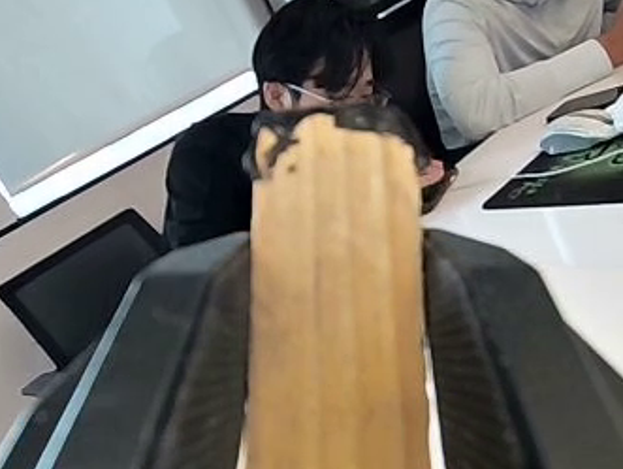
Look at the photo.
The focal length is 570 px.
> How far away does the spot at pixel x=266, y=468 sit from the point where this was shot? I need it in mm.
85 mm
> How far away does the spot at pixel x=396, y=343 sit from the point where this was shot? I need it in mm.
88 mm
> How far away does the spot at pixel x=435, y=14 sit from the point where this was shot? I need it in mm.
1128 mm
> How far away does the spot at pixel x=569, y=0 sit from the point where this was shot? I need it in mm.
1185 mm
> How far away does the spot at pixel x=386, y=142 sit from the point where this was shot? I need it in mm.
97 mm
